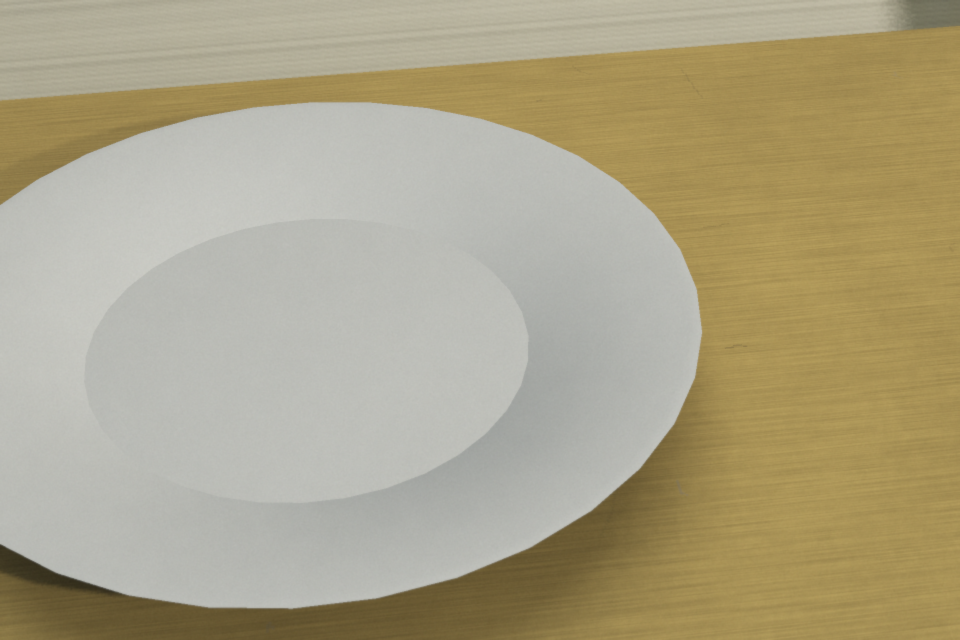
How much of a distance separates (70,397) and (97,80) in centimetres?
30.6

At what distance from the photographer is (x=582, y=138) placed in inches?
19.50

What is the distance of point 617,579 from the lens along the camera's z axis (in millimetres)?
356

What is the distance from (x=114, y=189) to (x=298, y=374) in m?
0.09

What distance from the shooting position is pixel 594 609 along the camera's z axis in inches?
13.76

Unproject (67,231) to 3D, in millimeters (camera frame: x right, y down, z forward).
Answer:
(-111, -24, 440)

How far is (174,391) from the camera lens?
0.40m

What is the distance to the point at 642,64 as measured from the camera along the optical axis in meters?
0.53

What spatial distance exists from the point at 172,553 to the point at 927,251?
0.737ft

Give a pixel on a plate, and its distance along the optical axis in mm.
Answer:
(326, 353), 411 mm

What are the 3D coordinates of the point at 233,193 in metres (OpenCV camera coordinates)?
(-0.069, -0.036, 0.459)

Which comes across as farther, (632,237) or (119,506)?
(632,237)

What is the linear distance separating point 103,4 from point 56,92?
46 mm

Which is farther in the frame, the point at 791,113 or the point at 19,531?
the point at 791,113

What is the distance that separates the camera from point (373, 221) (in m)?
0.46

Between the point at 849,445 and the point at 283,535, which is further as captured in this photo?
the point at 849,445

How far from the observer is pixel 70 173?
0.46 m

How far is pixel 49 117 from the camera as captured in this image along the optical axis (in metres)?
0.51
